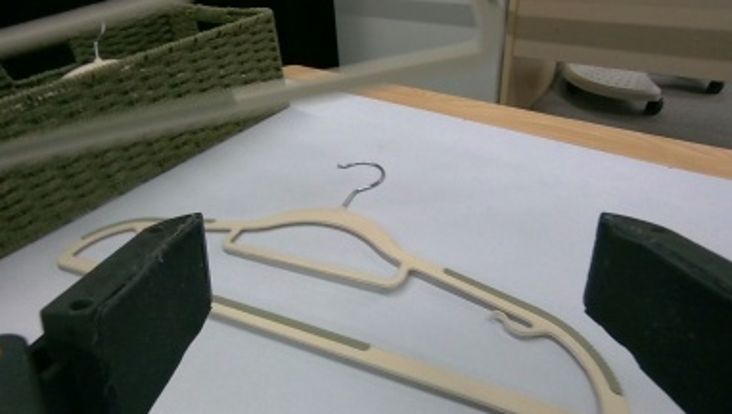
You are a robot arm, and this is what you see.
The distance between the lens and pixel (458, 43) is 148 centimetres.
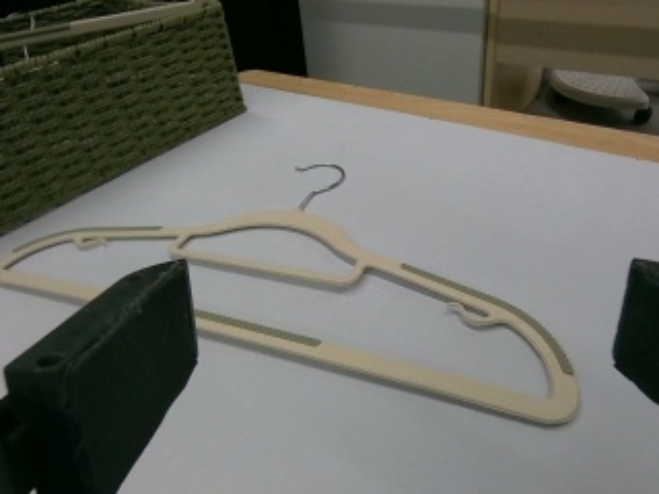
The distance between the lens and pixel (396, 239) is 32 centimetres.
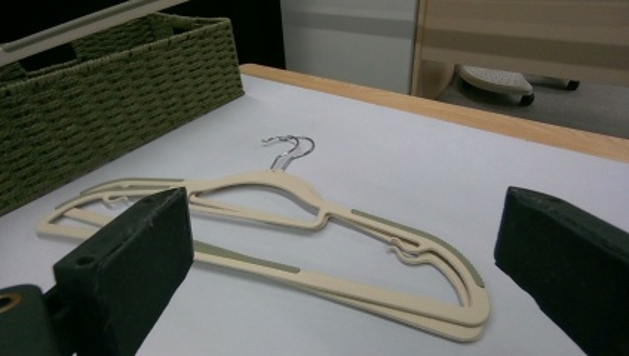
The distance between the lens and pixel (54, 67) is 53 centimetres.
